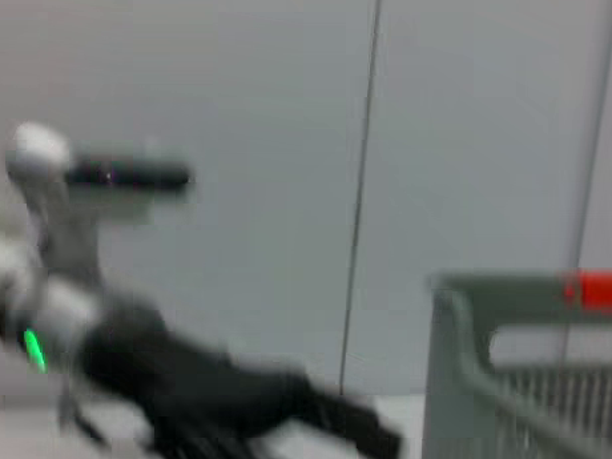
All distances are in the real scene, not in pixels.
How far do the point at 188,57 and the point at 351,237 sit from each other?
0.760ft

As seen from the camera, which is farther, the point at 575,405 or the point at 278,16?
the point at 278,16

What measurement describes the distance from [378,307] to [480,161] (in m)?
0.18

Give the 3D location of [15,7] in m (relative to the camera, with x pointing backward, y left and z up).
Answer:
(-0.700, 0.247, 0.189)

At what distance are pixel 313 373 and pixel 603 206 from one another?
34.1 cm

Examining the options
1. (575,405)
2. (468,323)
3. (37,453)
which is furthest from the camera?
(37,453)

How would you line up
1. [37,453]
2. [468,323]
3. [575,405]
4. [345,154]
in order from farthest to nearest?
[345,154] → [37,453] → [575,405] → [468,323]

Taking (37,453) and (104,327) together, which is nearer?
(104,327)

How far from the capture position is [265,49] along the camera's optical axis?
74.7 centimetres

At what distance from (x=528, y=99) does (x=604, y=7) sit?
0.12 meters

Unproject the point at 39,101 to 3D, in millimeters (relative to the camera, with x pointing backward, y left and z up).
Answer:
(-716, 234, 112)

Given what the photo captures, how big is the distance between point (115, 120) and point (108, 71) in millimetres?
43

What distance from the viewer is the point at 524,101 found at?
81.0 cm

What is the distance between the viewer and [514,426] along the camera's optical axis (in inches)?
14.82

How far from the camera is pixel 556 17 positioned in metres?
0.80

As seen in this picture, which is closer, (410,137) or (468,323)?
(468,323)

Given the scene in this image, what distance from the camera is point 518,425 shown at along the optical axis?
37.3 cm

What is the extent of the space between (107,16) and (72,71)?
0.06 metres

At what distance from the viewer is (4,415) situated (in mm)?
743

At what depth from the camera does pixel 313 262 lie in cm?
79.4

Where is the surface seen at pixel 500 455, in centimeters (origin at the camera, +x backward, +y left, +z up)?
(-39.1, -9.5, -11.0)

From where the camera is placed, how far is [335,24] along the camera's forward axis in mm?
756

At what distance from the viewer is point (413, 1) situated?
2.521ft
